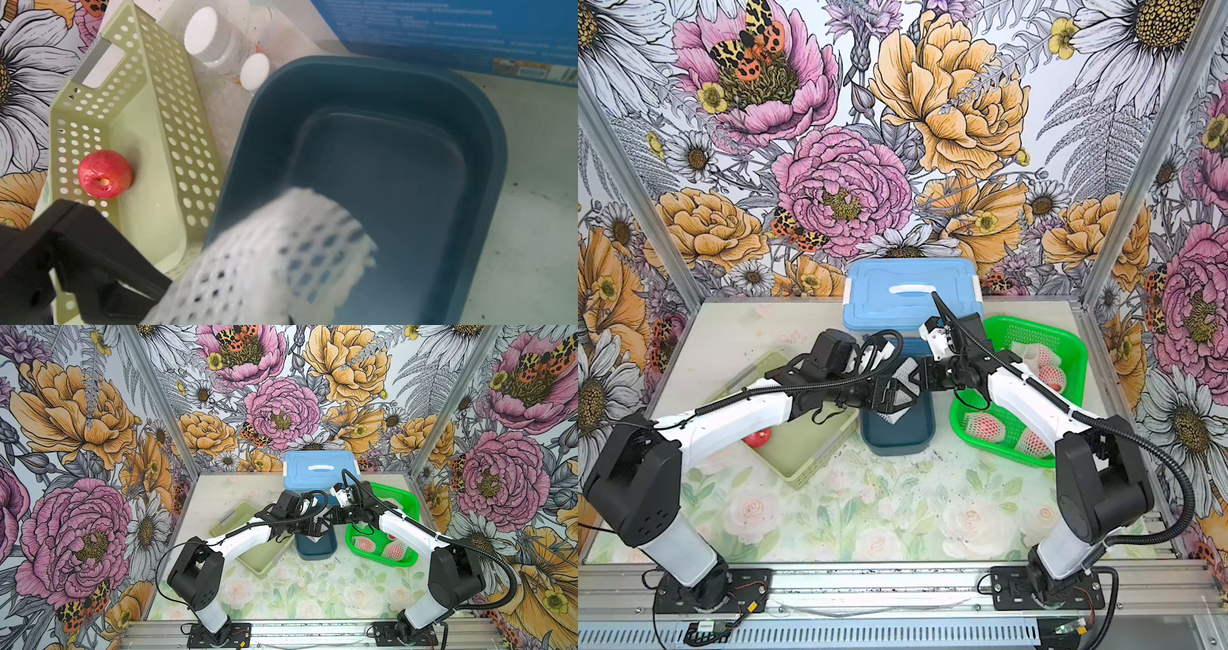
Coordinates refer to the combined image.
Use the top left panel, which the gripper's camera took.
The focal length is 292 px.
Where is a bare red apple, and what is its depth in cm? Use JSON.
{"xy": [104, 174], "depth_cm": 37.0}
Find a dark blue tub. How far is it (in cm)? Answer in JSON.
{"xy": [380, 169], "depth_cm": 23.0}
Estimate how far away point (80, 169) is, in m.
0.374
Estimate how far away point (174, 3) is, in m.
0.442
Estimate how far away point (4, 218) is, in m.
0.582
